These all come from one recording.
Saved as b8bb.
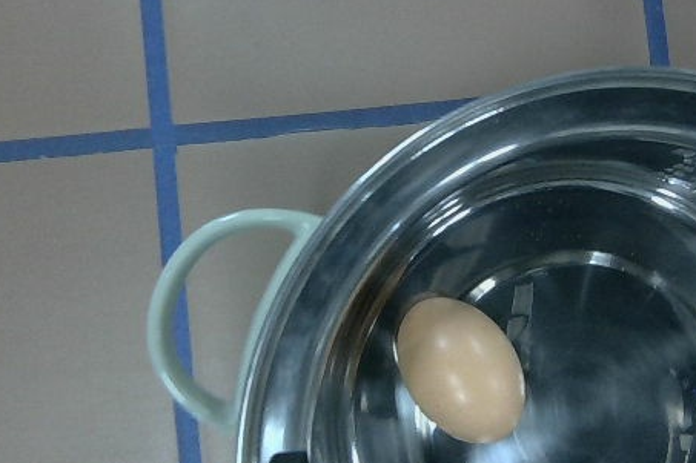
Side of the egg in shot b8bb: right.
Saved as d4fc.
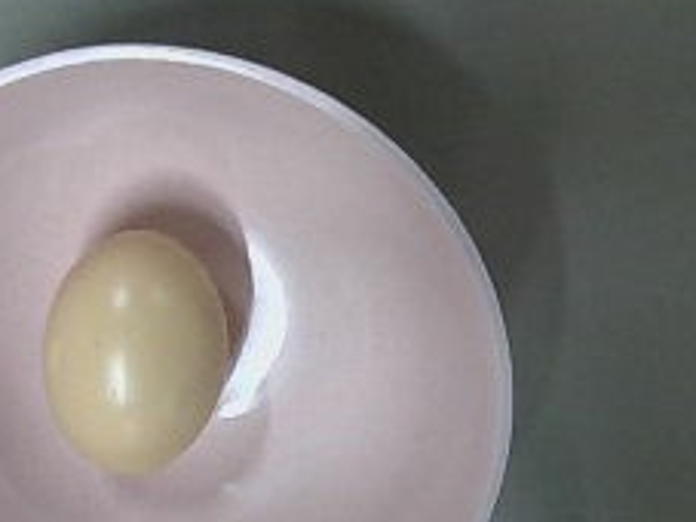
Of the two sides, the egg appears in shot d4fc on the left.
